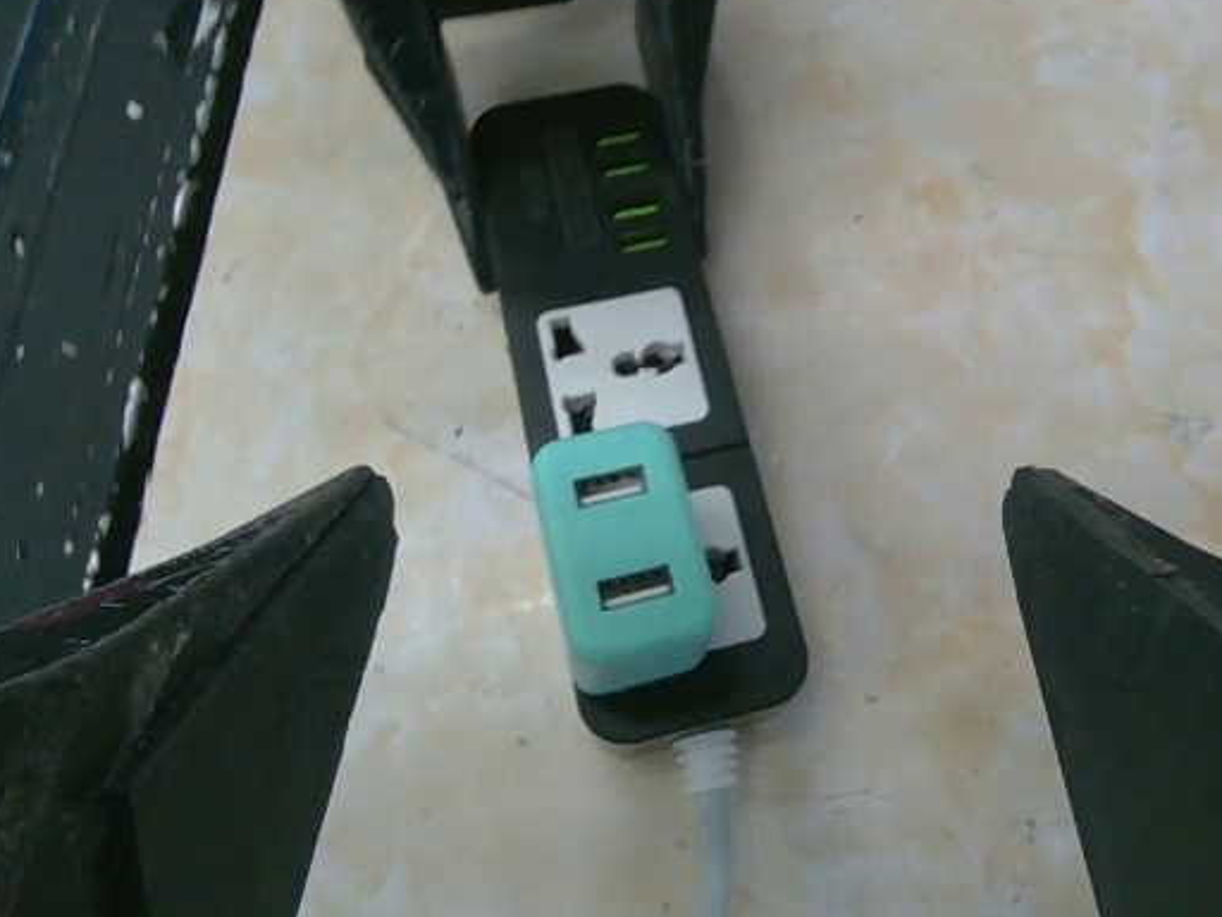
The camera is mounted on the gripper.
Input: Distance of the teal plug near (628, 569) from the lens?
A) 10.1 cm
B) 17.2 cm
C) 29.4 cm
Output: B)
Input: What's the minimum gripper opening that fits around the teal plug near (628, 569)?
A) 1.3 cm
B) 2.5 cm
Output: B)
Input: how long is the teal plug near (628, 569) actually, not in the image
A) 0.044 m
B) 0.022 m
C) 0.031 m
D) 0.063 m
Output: A)
